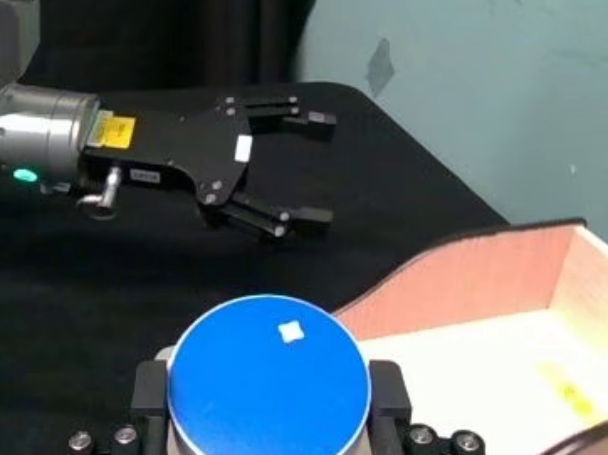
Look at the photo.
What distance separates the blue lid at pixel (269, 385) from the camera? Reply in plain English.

The blue lid at pixel (269, 385) lies at roughly 150 millimetres from the camera.

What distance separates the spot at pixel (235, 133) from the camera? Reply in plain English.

The spot at pixel (235, 133) lies at roughly 396 millimetres from the camera.

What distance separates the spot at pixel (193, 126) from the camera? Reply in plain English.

The spot at pixel (193, 126) lies at roughly 394 millimetres from the camera.

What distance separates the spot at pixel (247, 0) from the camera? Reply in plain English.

The spot at pixel (247, 0) lies at roughly 953 millimetres from the camera.

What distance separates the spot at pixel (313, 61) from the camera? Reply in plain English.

The spot at pixel (313, 61) lies at roughly 1022 millimetres from the camera.

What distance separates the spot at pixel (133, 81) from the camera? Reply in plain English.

The spot at pixel (133, 81) lies at roughly 981 millimetres from the camera.

